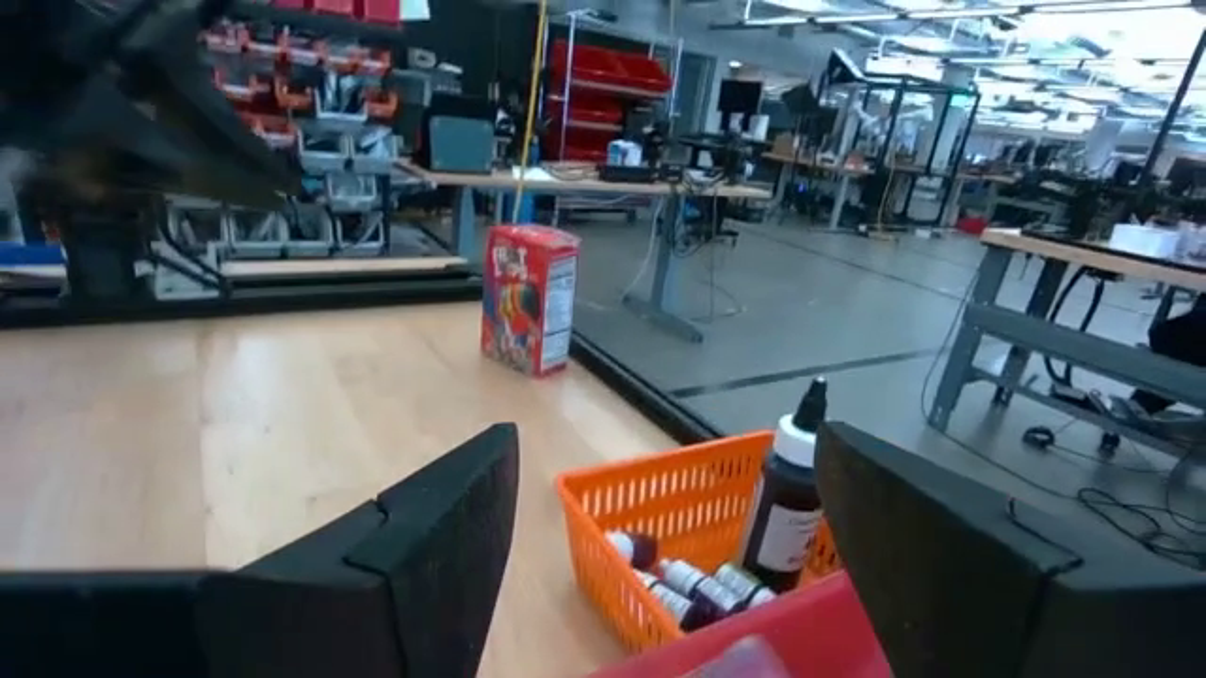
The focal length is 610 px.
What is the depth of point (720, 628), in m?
0.216
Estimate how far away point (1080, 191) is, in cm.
236.1
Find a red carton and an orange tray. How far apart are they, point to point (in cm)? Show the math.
Red carton: at (530, 298), depth ≈ 51.0 cm
Orange tray: at (690, 528), depth ≈ 34.6 cm
Offset in the image plane ≈ 18.1 cm
Depth offset = 51.0 - 34.6 = 16.4 cm
Straight-line distance = sqrt(offset in the image plane^2 + depth offset^2) = sqrt(18.1^2 + 16.4^2) = 24.4 cm
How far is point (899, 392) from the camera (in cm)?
283.3
